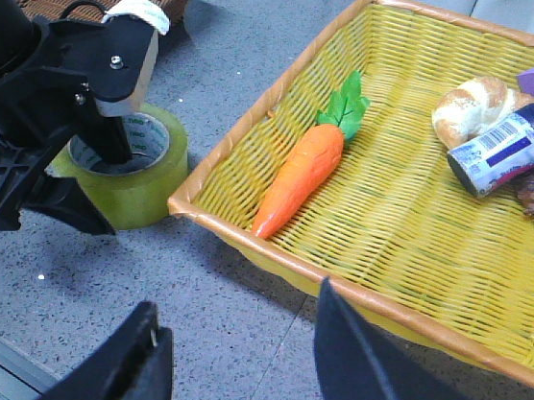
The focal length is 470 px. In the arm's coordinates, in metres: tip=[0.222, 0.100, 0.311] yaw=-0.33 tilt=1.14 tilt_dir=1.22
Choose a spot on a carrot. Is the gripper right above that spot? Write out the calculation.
Carrot: at (302, 177)
Spot straight below the gripper: below the picture
Gap right in the picture: about 0.058 m
Gap up in the picture: about 0.221 m
Picture right, in the arm's axes = (cos(yaw), sin(yaw)) = (cos(-0.33), sin(-0.33)) = (0.946, -0.324)
Picture up, in the arm's axes = (-sin(yaw), cos(yaw)) = (0.324, 0.946)
Move = gap right * picture right + gap up * picture up = 0.058 * (0.946, -0.324) + 0.221 * (0.324, 0.946) = (0.126, 0.190) m
Goal = tip + move = (0.222, 0.100) + (0.126, 0.190) = (0.348, 0.290) m
Length of the move = sqrt(0.126^2 + 0.190^2) = 0.228 m
Lined up (within 0.02 m)? 0.228 >= 0.02, so no
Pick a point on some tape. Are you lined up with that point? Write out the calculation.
Tape: at (148, 181)
Spot straight below the gripper: below the picture
Gap right in the picture: about -0.062 m
Gap up in the picture: about 0.205 m
Picture right, in the arm's axes = (cos(yaw), sin(yaw)) = (cos(-0.33), sin(-0.33)) = (0.946, -0.324)
Picture up, in the arm's axes = (-sin(yaw), cos(yaw)) = (0.324, 0.946)
Move = gap right * picture right + gap up * picture up = -0.062 * (0.946, -0.324) + 0.205 * (0.324, 0.946) = (0.008, 0.214) m
Goal = tip + move = (0.222, 0.100) + (0.008, 0.214) = (0.230, 0.314) m
Length of the move = sqrt(0.008^2 + 0.214^2) = 0.214 m
Lined up (within 0.02 m)? 0.214 >= 0.02, so no
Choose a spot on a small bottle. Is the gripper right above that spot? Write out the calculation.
Small bottle: at (498, 148)
Spot straight below the gripper: below the picture
Gap right in the picture: about 0.216 m
Gap up in the picture: about 0.240 m
Picture right, in the arm's axes = (cos(yaw), sin(yaw)) = (cos(-0.33), sin(-0.33)) = (0.946, -0.324)
Picture up, in the arm's axes = (-sin(yaw), cos(yaw)) = (0.324, 0.946)
Move = gap right * picture right + gap up * picture up = 0.216 * (0.946, -0.324) + 0.240 * (0.324, 0.946) = (0.282, 0.157) m
Goal = tip + move = (0.222, 0.100) + (0.282, 0.157) = (0.504, 0.257) m
Length of the move = sqrt(0.282^2 + 0.157^2) = 0.323 m
Lined up (within 0.02 m)? 0.323 >= 0.02, so no
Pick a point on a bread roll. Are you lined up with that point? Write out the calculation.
Bread roll: at (474, 105)
Spot straight below the gripper: below the picture
Gap right in the picture: about 0.222 m
Gap up in the picture: about 0.305 m
Picture right, in the arm's axes = (cos(yaw), sin(yaw)) = (cos(-0.33), sin(-0.33)) = (0.946, -0.324)
Picture up, in the arm's axes = (-sin(yaw), cos(yaw)) = (0.324, 0.946)
Move = gap right * picture right + gap up * picture up = 0.222 * (0.946, -0.324) + 0.305 * (0.324, 0.946) = (0.309, 0.217) m
Goal = tip + move = (0.222, 0.100) + (0.309, 0.217) = (0.531, 0.317) m
Length of the move = sqrt(0.309^2 + 0.217^2) = 0.378 m
Lined up (within 0.02 m)? 0.378 >= 0.02, so no
